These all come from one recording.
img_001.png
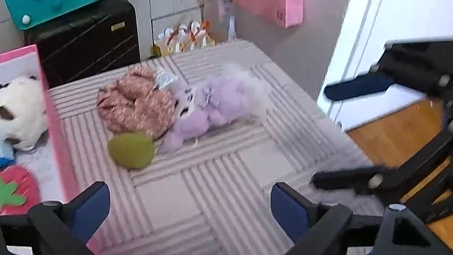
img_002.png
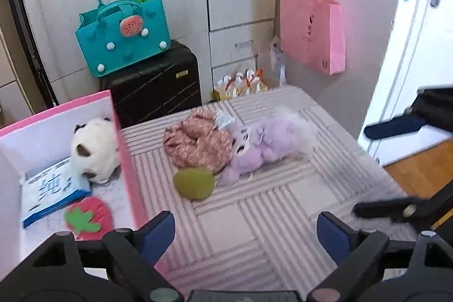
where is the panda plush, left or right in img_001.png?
left

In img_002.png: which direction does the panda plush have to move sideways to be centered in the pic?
right

